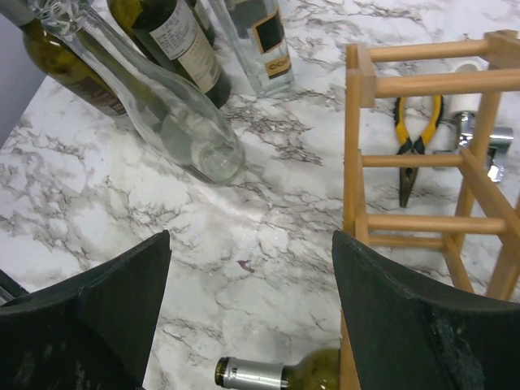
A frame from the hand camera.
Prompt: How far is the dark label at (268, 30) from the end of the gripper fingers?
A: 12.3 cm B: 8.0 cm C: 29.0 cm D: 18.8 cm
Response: C

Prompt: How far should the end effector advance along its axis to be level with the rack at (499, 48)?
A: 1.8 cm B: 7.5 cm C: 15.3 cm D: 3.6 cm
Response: C

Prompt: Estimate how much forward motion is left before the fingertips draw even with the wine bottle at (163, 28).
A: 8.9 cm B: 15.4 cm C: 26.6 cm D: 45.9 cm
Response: C

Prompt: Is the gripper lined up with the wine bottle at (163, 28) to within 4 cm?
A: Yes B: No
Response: B

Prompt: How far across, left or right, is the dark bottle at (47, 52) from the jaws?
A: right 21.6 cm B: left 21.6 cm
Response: B

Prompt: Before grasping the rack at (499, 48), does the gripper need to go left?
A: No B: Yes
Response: A

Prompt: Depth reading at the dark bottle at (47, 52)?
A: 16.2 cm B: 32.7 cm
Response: B

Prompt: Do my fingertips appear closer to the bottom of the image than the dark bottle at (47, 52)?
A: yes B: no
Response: A

